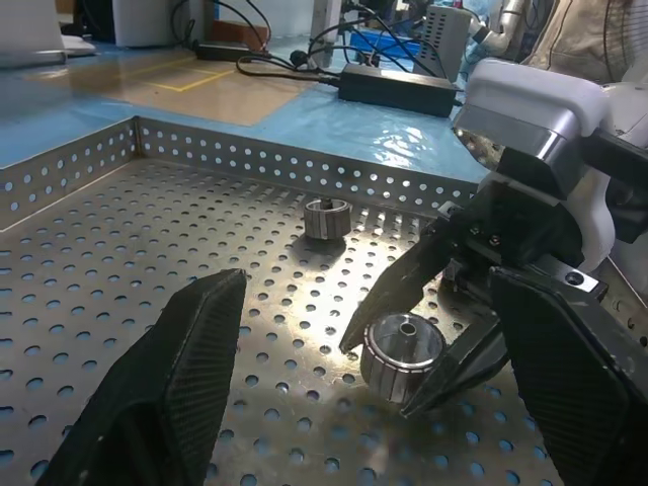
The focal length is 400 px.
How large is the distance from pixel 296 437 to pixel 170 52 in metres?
0.89

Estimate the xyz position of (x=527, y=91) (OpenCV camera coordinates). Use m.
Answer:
(0.068, -0.051, 0.135)

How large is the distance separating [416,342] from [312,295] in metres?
0.09

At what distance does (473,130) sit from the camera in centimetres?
14.8

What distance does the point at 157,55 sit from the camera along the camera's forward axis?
80.6 centimetres

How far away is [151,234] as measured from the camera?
0.28 m

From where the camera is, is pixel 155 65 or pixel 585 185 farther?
pixel 155 65

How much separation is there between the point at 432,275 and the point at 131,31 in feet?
2.84

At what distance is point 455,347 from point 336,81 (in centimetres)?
70.9

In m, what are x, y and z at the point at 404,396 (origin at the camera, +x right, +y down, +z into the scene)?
(0.033, 0.067, 0.171)

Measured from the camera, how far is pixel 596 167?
0.14 m

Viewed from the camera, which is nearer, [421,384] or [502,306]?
[502,306]

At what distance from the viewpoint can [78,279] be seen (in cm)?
23.3

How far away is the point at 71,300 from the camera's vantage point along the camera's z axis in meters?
0.22

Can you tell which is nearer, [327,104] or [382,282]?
[382,282]

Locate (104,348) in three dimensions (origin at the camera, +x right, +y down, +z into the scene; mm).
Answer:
(-109, 54, 194)

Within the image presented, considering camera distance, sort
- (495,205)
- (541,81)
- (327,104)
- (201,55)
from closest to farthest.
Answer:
(541,81) < (495,205) < (327,104) < (201,55)

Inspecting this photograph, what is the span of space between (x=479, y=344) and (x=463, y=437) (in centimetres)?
4.7

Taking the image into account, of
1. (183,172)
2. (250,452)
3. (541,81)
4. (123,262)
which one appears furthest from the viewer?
(183,172)

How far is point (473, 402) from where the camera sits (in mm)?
190

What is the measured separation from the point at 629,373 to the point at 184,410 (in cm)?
7.0

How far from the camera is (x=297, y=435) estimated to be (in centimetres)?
16.7

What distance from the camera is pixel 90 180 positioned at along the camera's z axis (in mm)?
329
